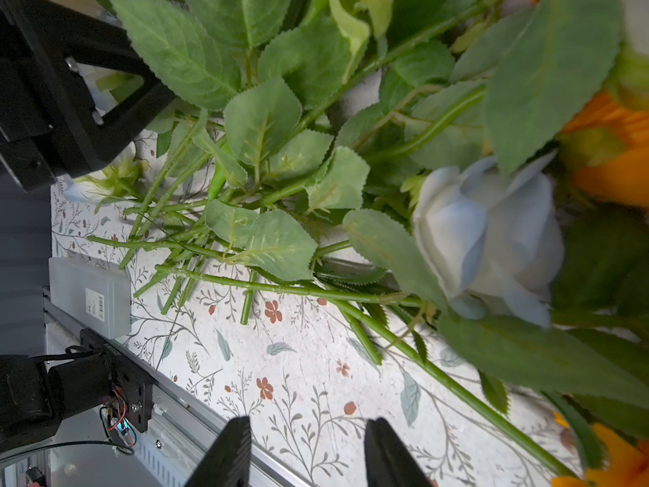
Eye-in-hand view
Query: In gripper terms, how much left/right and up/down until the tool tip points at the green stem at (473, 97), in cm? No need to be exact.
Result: 6 cm right, then 9 cm up
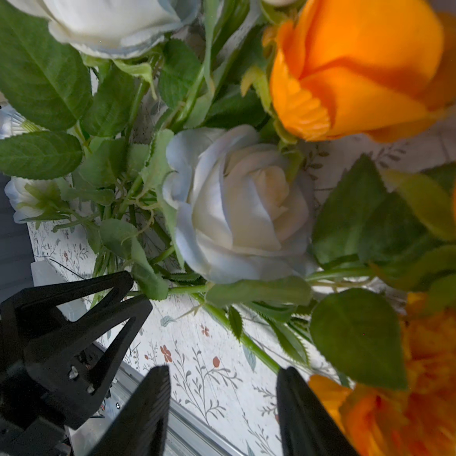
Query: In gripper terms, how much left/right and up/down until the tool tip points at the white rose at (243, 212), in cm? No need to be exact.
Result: 1 cm right, then 5 cm up
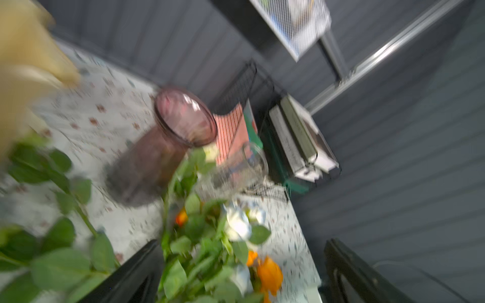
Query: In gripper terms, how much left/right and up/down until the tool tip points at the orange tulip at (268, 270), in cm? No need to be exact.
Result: 6 cm right, then 33 cm down
